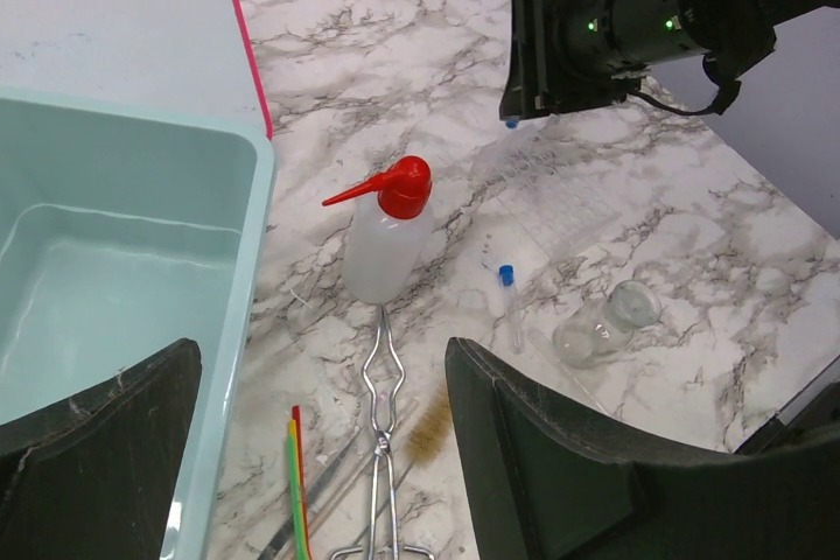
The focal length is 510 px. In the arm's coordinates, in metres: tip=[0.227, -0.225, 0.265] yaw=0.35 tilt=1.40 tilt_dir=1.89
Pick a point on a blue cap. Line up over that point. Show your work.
Blue cap: pixel (504, 268)
Going straight down, the gripper lands at: (291, 484)
Gap right in the picture ≈ 0.188 m
Gap up in the picture ≈ 0.190 m
Picture right, in the arm's axes = (cos(yaw), sin(yaw)) = (cos(0.35), sin(0.35)) = (0.939, 0.343)
Picture up, in the arm's axes = (-sin(yaw), cos(yaw)) = (-0.343, 0.939)
Move = gap right × picture right + gap up × picture up = 0.188 × (0.939, 0.343) + 0.190 × (-0.343, 0.939) = (0.111, 0.243) m
New position = tip + move = (0.227, -0.225) + (0.111, 0.243) = (0.338, 0.018) m
Length of the move = √(0.111² + 0.243²) = 0.267 m
Lined up before the move (within 0.02 m)? 0.267 ≥ 0.02, so no
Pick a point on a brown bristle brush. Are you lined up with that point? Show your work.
Brown bristle brush: pixel (429, 434)
Going straight down, the gripper lands at: (291, 484)
Gap right in the picture ≈ 0.103 m
Gap up in the picture ≈ 0.038 m
Picture right, in the arm's axes = (cos(yaw), sin(yaw)) = (cos(0.35), sin(0.35)) = (0.939, 0.343)
Picture up, in the arm's axes = (-sin(yaw), cos(yaw)) = (-0.343, 0.939)
Move = gap right × picture right + gap up × picture up = 0.103 × (0.939, 0.343) + 0.038 × (-0.343, 0.939) = (0.084, 0.071) m
New position = tip + move = (0.227, -0.225) + (0.084, 0.071) = (0.311, -0.154) m
Length of the move = √(0.084² + 0.071²) = 0.110 m
Lined up (within 0.02 m)? 0.110 ≥ 0.02, so no
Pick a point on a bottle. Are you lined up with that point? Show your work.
Bottle: pixel (394, 218)
Going straight down, the gripper lands at: (291, 484)
Gap right in the picture ≈ 0.059 m
Gap up in the picture ≈ 0.158 m
Picture right, in the arm's axes = (cos(yaw), sin(yaw)) = (cos(0.35), sin(0.35)) = (0.939, 0.343)
Picture up, in the arm's axes = (-sin(yaw), cos(yaw)) = (-0.343, 0.939)
Move = gap right × picture right + gap up × picture up = 0.059 × (0.939, 0.343) + 0.158 × (-0.343, 0.939) = (0.001, 0.169) m
New position = tip + move = (0.227, -0.225) + (0.001, 0.169) = (0.228, -0.056) m
Length of the move = √(0.001² + 0.169²) = 0.169 m
Lined up (within 0.02 m)? 0.169 ≥ 0.02, so no
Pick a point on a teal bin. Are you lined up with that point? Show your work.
Teal bin: pixel (58, 216)
Going straight down, the gripper lands at: (291, 484)
Gap right in the picture ≈ -0.196 m
Gap up in the picture ≈ 0.194 m
Picture right, in the arm's axes = (cos(yaw), sin(yaw)) = (cos(0.35), sin(0.35)) = (0.939, 0.343)
Picture up, in the arm's axes = (-sin(yaw), cos(yaw)) = (-0.343, 0.939)
Move = gap right × picture right + gap up × picture up = -0.196 × (0.939, 0.343) + 0.194 × (-0.343, 0.939) = (-0.251, 0.115) m
New position = tip + move = (0.227, -0.225) + (-0.251, 0.115) = (-0.024, -0.110) m
Length of the move = √((-0.251)² + 0.115²) = 0.276 m
Lined up (within 0.02 m)? 0.276 ≥ 0.02, so no
